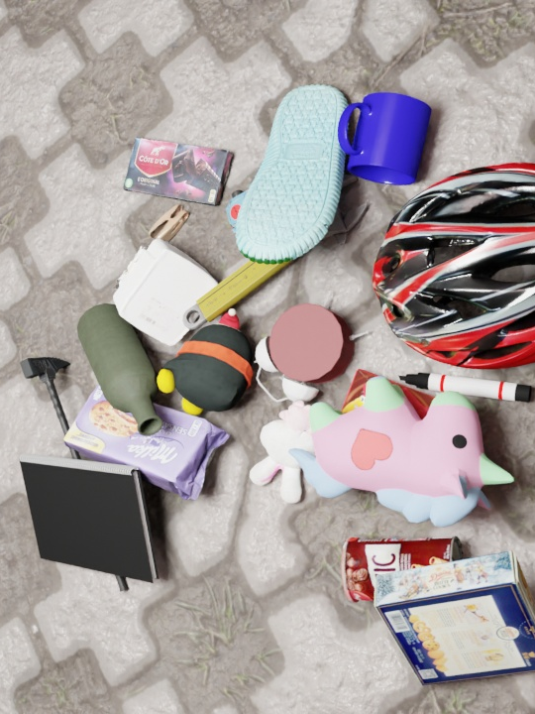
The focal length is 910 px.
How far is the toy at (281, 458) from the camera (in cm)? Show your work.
Endpoints: (307, 404), (286, 503)
Physical size ≈ 12.0 cm
Size in pixels = √((307 - 286)² + (503 - 404)²) = 101 px
Depth = focal length · physical size / size in pixels = 910 · 12.0 / 101 = 108.1 cm
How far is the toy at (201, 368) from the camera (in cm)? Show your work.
Endpoints: (161, 392), (249, 340)
Physical size ≈ 12.5 cm
Size in pixels = √((249 - 161)² + (392 - 340)²) = 102 px
Depth = focal length · physical size / size in pixels = 910 · 12.5 / 102 = 111.5 cm
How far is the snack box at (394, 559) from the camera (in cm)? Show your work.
Endpoints: (342, 557), (464, 556)
Physical size ≈ 13.3 cm
Size in pixels = √((464 - 342)² + (557 - 556)²) = 122 px
Depth = focal length · physical size / size in pixels = 910 · 13.3 / 122 = 99.2 cm
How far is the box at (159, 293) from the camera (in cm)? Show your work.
Endpoints: (122, 274), (197, 325)
Physical size ≈ 11.8 cm
Size in pixels = √((197 - 122)² + (325 - 274)²) = 91 px
Depth = focal length · physical size / size in pixels = 910 · 11.8 / 91 = 118.0 cm
